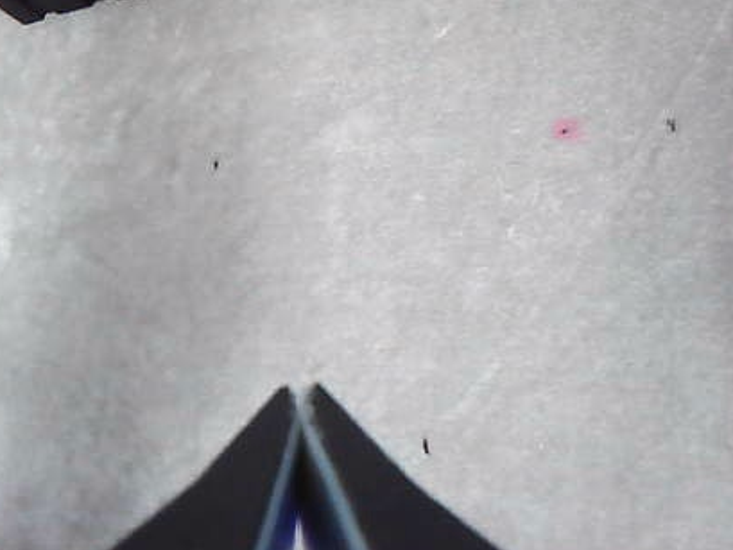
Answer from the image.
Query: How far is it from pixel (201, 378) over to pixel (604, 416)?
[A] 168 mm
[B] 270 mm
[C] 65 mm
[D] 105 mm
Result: [A] 168 mm
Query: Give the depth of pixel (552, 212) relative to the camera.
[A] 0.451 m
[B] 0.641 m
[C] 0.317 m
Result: [C] 0.317 m
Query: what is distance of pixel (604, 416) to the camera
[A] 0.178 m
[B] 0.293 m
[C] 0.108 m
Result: [B] 0.293 m
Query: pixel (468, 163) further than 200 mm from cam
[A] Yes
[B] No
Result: [A] Yes
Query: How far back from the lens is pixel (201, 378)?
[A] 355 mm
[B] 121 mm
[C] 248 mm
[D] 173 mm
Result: [A] 355 mm
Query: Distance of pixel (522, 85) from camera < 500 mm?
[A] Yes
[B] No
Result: [A] Yes
